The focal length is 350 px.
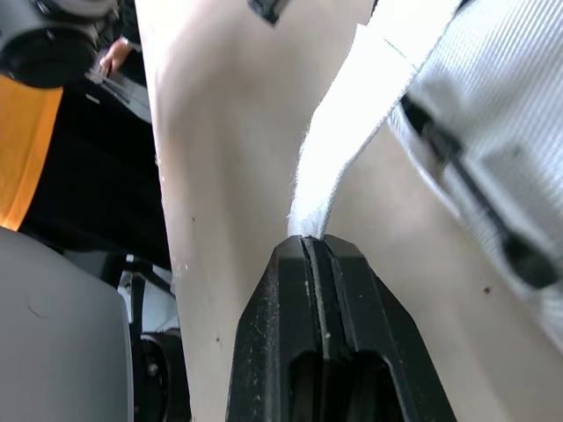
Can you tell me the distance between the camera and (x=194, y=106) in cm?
25.1

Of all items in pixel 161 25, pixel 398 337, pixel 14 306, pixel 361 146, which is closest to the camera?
pixel 398 337

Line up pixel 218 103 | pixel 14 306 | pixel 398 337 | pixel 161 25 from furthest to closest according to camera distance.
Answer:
pixel 161 25 → pixel 218 103 → pixel 14 306 → pixel 398 337

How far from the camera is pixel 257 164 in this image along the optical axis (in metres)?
0.195

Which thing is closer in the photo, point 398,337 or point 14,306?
point 398,337

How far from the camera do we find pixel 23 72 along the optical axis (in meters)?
0.226

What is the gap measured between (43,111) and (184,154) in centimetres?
48.1

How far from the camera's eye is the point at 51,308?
18.1 cm

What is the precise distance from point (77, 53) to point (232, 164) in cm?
14.1

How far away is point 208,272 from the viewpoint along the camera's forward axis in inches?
7.66

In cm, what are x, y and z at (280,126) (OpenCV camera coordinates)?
(-0.1, -4.7, 19.2)

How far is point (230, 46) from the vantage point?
0.804 feet

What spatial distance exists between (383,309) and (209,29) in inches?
10.83

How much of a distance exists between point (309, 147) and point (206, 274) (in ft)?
0.426

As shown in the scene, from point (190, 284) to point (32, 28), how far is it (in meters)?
0.184

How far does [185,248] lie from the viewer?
212mm

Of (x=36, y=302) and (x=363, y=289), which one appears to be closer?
(x=363, y=289)

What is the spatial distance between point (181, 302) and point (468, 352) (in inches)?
5.91

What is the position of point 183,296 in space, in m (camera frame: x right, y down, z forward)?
(-0.058, 0.050, 0.201)

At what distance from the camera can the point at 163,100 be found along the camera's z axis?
11.21 inches

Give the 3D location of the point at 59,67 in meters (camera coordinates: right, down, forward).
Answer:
(-0.155, -0.100, 0.236)

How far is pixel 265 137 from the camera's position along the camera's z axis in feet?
0.647

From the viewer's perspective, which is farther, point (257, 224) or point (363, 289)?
point (257, 224)
